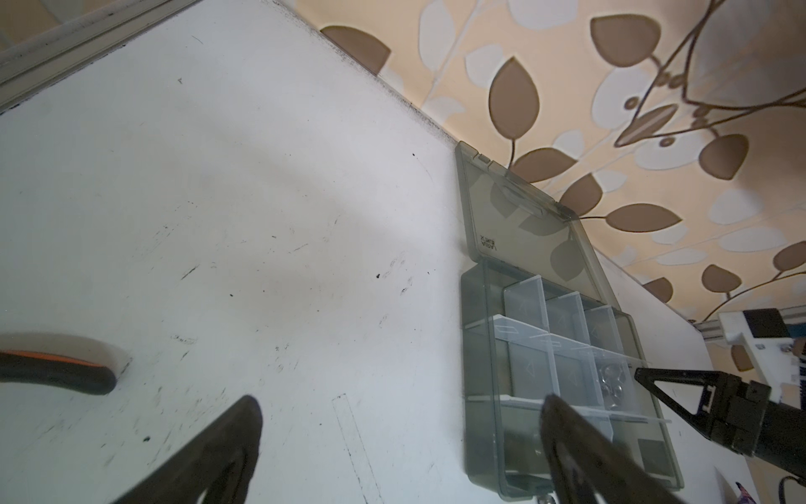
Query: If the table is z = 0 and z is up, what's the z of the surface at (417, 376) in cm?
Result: 0.0cm
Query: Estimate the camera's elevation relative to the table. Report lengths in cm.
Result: 24.3cm
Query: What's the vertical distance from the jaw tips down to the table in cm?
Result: 15.0cm
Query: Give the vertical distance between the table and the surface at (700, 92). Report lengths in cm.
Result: 22.8cm
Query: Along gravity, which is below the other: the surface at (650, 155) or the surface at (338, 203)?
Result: the surface at (338, 203)
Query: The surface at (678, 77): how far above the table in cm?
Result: 22.2cm
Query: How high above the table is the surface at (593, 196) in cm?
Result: 5.5cm
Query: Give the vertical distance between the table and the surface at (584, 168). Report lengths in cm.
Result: 7.8cm
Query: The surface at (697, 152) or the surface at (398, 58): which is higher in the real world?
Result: the surface at (697, 152)
